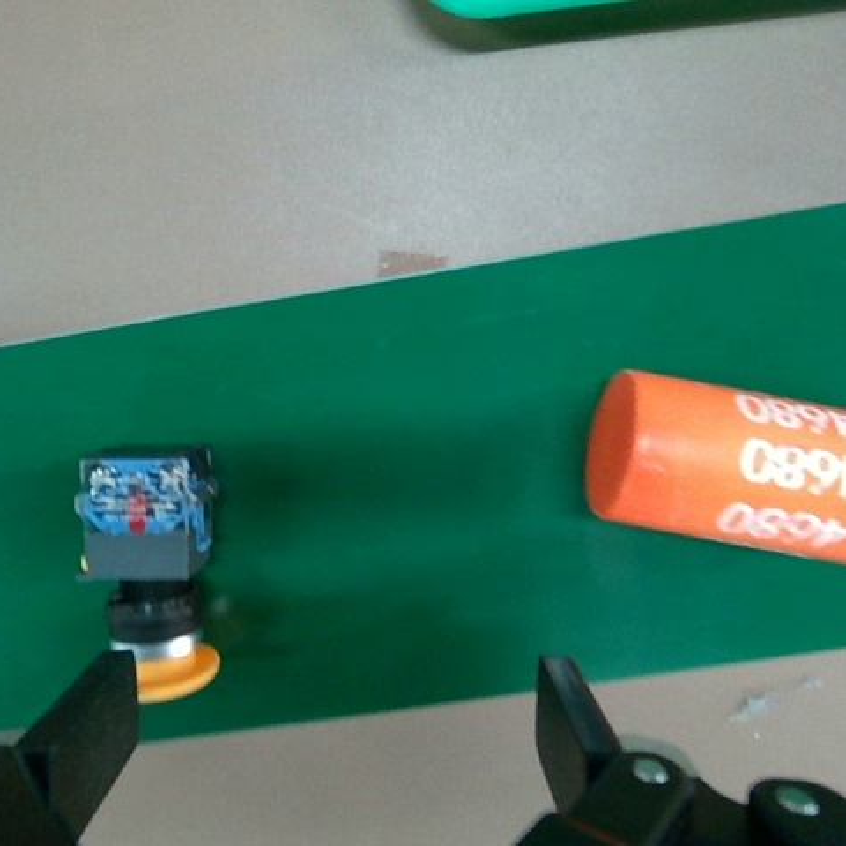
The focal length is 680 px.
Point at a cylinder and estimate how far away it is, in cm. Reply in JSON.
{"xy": [749, 467], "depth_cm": 19.5}
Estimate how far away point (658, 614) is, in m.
0.23
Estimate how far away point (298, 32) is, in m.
0.28
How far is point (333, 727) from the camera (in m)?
0.32
